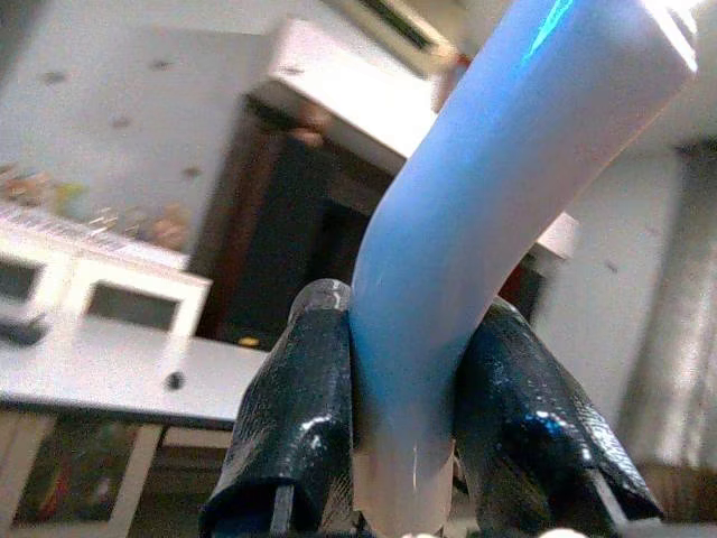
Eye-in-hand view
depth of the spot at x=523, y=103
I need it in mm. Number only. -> 59
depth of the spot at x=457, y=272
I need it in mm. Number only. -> 64
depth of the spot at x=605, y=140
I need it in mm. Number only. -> 61
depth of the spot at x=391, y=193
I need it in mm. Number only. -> 70
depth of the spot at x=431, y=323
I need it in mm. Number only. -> 67
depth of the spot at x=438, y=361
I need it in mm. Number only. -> 70
